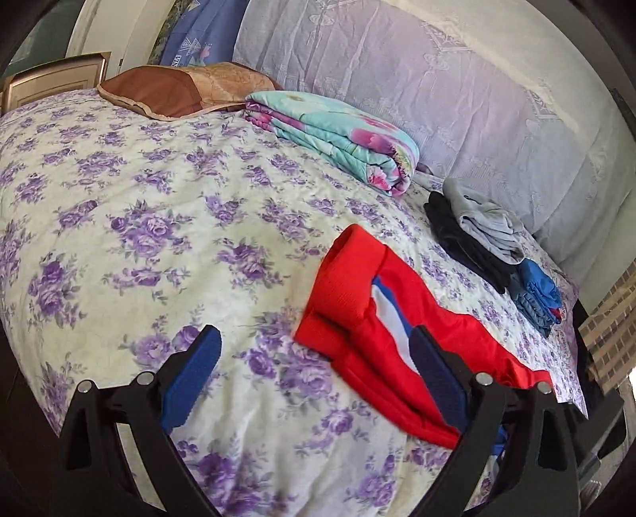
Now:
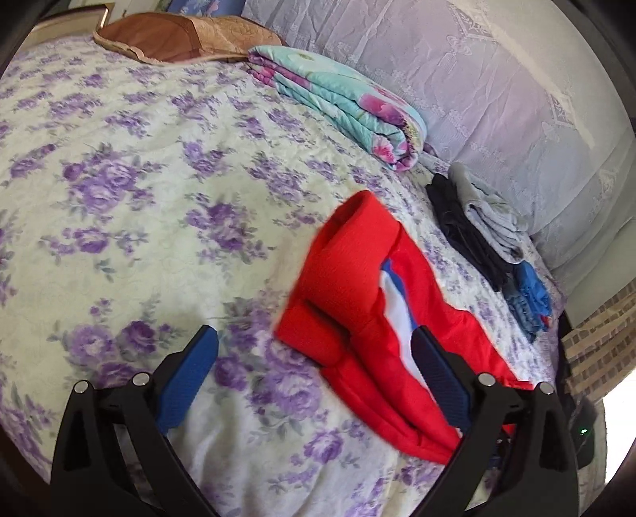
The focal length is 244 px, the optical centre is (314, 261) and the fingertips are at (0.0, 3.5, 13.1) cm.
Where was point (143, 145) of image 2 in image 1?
[171, 200]
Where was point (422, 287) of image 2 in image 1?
[413, 296]
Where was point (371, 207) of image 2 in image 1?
[359, 236]
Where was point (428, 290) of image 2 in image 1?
[421, 298]
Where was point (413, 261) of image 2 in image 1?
[401, 275]
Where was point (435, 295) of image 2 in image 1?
[429, 303]
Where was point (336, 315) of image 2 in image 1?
[337, 319]
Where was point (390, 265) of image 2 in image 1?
[379, 280]
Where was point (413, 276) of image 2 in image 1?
[402, 287]
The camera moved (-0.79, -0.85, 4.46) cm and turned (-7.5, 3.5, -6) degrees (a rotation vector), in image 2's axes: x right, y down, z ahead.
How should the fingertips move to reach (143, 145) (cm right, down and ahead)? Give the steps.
Same point in image 1: (171, 200)
Lens distortion: too large to triangulate
Depth ≈ 14.1 cm
Right of the camera ≈ -13.5 cm
Down from the camera ≈ -9.1 cm
From the fingertips = (right, down, depth) − fingertips = (-13.5, -9.1, 14.1) − (0.0, 3.5, 13.1) = (-13.5, -12.6, 1.0) cm
Between the fingers? no
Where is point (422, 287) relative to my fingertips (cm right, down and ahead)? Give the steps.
Same point in image 1: (413, 296)
Lens distortion: small
With the camera's turn undone = (413, 296) rotated by (7.5, -3.5, 6) degrees = (393, 272)
Disparity in x = 393 − 422 = -29 px
Pixels from centre = 393 − 314 = 79 px
Depth = (focal length × move right − pixels from centre × move ahead) / disparity = (244 × (-0.79) − 79 × 4.46) / (-29) = (-192.76 − 352.34) / (-29) = -545.1 / (-29) = 18.8 cm
Right of the camera ≈ 8.9 cm
Down from the camera ≈ 2.1 cm
From the fingertips = (right, down, depth) − fingertips = (8.9, 2.1, 18.8) − (0.0, 3.5, 13.1) = (8.9, -1.4, 5.7) cm
Between the fingers? no
